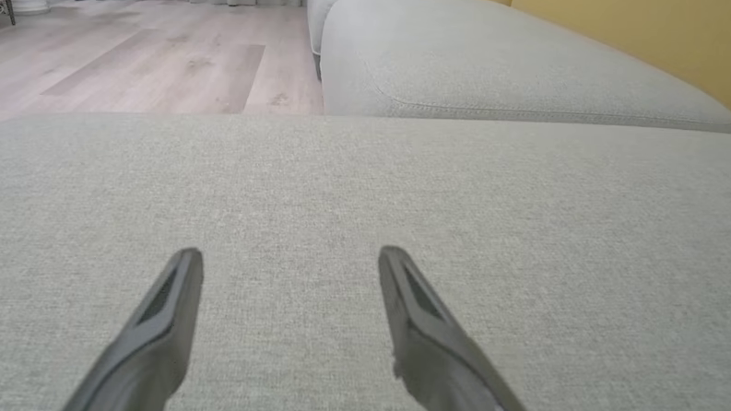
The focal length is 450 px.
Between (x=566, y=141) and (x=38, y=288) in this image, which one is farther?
(x=566, y=141)

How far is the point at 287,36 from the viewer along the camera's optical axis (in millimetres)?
2539

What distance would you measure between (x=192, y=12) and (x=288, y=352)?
3.370m

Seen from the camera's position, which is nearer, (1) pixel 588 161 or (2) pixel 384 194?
(2) pixel 384 194

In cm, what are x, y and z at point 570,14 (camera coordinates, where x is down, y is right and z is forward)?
(-49.2, 52.0, 126.7)

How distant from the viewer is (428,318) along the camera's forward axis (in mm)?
84

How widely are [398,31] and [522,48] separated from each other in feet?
0.734

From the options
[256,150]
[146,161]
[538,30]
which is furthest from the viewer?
[538,30]

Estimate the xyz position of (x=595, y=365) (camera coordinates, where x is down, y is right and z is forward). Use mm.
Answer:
(66, 93, 197)

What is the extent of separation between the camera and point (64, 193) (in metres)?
0.257

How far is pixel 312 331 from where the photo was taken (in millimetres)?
189

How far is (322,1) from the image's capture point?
177.0 cm

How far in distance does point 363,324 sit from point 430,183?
135 mm

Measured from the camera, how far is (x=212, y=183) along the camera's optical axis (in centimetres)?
28.1

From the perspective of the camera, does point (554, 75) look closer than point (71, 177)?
No

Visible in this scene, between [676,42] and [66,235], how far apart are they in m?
1.050

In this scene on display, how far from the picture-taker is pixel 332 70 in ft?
3.699

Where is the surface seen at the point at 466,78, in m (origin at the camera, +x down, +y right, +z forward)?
(-0.178, 0.139, 0.673)

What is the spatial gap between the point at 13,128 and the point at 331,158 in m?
0.290

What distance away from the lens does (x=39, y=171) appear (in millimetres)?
281

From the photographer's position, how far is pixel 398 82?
26.52 inches

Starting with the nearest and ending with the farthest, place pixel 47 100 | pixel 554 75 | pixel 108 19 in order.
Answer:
pixel 554 75 → pixel 47 100 → pixel 108 19

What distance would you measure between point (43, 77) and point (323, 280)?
6.239ft
